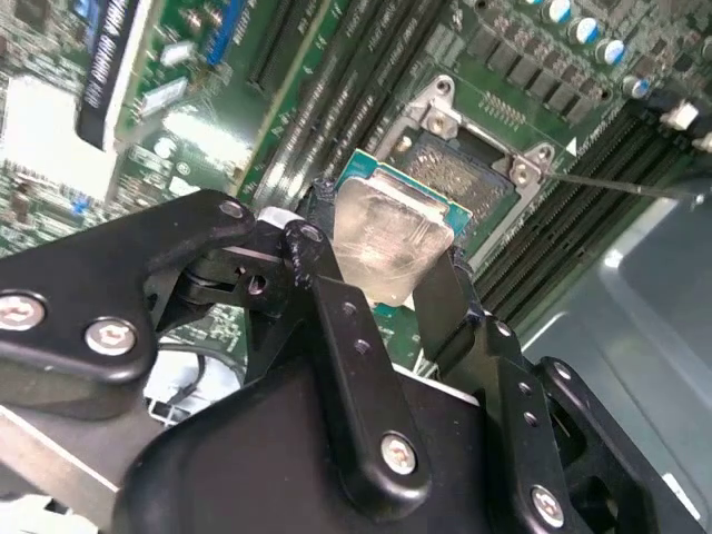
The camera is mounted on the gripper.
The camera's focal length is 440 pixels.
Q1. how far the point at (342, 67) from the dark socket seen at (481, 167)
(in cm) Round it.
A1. 7

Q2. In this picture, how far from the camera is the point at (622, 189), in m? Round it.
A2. 0.20

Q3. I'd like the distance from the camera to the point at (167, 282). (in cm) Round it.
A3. 9

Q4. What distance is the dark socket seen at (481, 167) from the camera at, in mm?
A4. 197

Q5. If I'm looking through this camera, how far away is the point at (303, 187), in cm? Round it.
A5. 20

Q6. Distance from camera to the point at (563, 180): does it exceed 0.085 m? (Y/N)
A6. Y.

